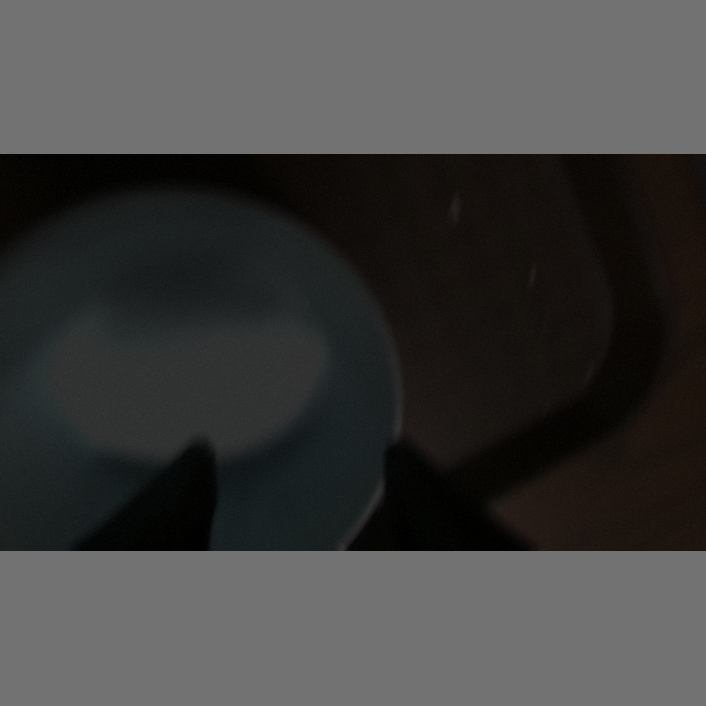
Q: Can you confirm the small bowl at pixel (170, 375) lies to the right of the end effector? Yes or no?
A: no
